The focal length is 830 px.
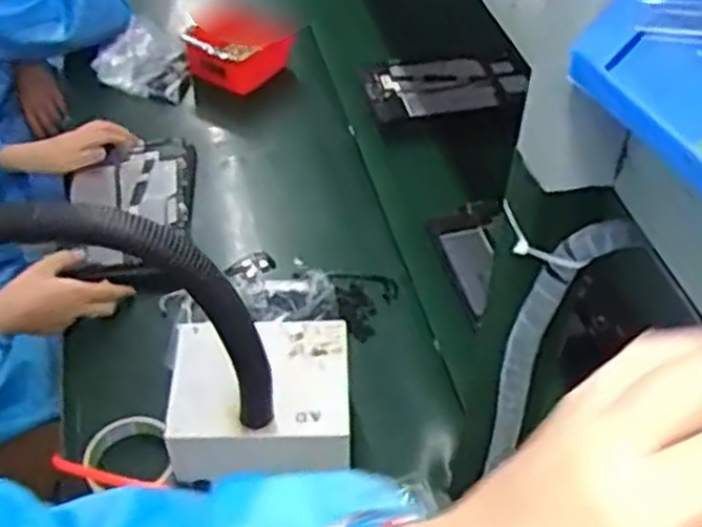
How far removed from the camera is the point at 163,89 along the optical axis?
47.65 inches

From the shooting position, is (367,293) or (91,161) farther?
(91,161)

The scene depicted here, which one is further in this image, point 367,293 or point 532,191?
point 367,293

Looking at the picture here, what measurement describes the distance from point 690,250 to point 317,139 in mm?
783

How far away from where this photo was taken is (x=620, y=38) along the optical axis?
35.3 cm

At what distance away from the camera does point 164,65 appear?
3.954 ft

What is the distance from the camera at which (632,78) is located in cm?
36.0

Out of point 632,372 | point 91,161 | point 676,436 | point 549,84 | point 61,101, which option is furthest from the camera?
point 61,101

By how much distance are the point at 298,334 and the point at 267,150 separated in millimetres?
466

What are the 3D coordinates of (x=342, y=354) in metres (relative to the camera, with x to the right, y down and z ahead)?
(-0.008, 0.082, 0.752)

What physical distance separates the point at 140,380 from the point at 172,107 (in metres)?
0.529

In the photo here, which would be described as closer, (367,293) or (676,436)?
(676,436)

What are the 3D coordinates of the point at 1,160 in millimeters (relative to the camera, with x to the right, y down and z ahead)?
(-431, -128, 1009)

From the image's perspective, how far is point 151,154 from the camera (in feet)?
3.517

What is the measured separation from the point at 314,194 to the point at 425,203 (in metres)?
0.153

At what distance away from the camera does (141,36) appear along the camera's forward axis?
47.22 inches

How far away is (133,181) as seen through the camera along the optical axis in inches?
41.22

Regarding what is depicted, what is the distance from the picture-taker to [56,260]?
2.828ft

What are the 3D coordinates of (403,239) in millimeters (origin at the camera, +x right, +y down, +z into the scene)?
(69, -31, 1086)

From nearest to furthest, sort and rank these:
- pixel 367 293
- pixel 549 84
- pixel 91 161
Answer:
pixel 549 84 → pixel 367 293 → pixel 91 161

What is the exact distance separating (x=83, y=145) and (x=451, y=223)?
48.4 cm

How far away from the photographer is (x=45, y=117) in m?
1.366

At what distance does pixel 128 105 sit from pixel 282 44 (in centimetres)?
25.1
